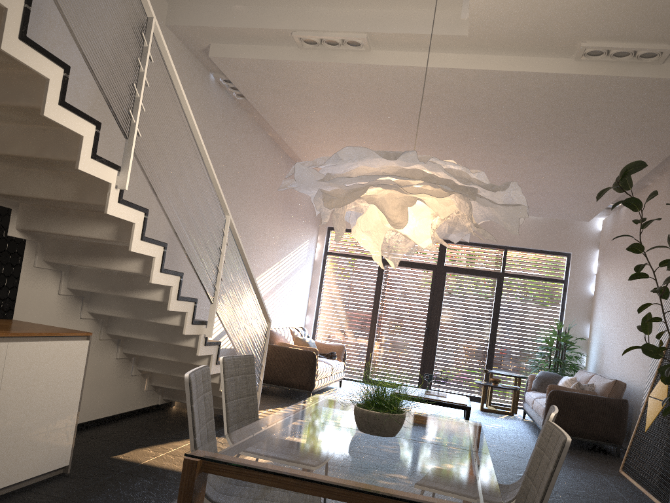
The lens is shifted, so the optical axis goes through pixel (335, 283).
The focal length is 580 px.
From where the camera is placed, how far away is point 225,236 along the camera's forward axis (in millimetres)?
4668

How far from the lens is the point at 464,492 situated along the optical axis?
1.85m

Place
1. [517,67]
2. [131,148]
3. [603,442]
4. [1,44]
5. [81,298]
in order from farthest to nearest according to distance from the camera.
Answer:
1. [603,442]
2. [517,67]
3. [81,298]
4. [131,148]
5. [1,44]

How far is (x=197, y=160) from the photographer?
405 centimetres

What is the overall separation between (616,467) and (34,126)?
6.37m

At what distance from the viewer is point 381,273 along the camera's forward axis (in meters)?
11.2

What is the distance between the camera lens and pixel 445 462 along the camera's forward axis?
7.31ft

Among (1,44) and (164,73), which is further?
(164,73)

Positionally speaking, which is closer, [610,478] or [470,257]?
[610,478]

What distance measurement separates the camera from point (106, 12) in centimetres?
290

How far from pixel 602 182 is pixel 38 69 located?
6.96 m

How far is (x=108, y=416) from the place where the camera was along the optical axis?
16.6 feet

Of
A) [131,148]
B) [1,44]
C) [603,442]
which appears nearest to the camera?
[1,44]

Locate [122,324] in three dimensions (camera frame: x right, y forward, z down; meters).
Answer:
(-1.77, 4.81, 0.34)

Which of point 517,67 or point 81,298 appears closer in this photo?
point 81,298

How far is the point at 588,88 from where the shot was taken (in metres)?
4.93

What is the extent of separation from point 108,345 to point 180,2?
10.0 feet

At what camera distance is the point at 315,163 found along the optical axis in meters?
2.48

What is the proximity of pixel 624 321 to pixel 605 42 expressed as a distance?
4892 mm

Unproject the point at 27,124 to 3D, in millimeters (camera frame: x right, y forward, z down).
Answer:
(-1624, 3056, -839)

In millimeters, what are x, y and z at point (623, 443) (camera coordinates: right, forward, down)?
(3736, 7510, 2076)

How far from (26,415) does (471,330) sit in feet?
28.6

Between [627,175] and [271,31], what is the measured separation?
3320mm
